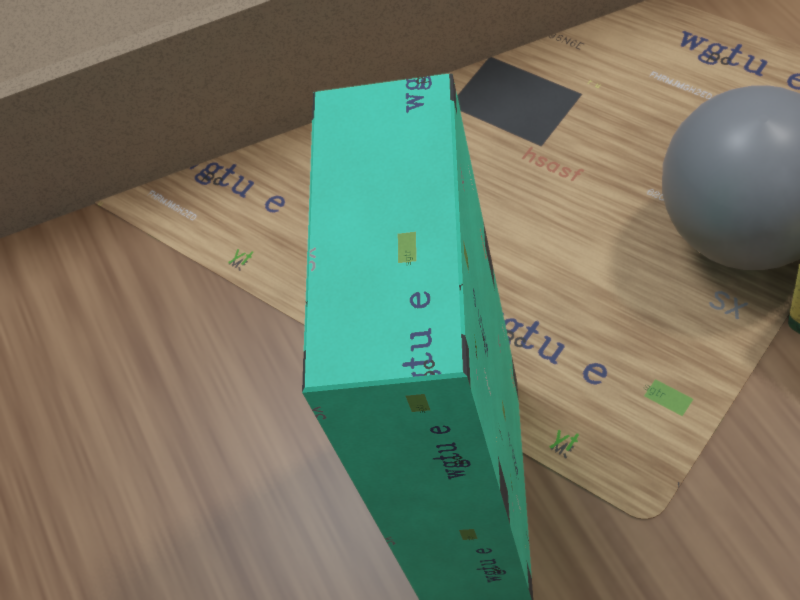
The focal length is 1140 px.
Can you tell how far the box at (414, 339) is from the camera? Measure in centimetres.
Seen from the camera, the box at (414, 339) lies at a depth of 24.8cm.
The ball at (738, 178) to the box at (414, 339), how far? Measure in centimetres.
A straight line from the ball at (738, 178) to the box at (414, 339) would be 18.4cm long.
I want to know how far the ball at (738, 178) is from the camera. Measure in centimetres.
The ball at (738, 178) sits 38.6cm from the camera.
Does the point at (473, 187) lie beyond 40cm of the camera? Answer yes or no.
no
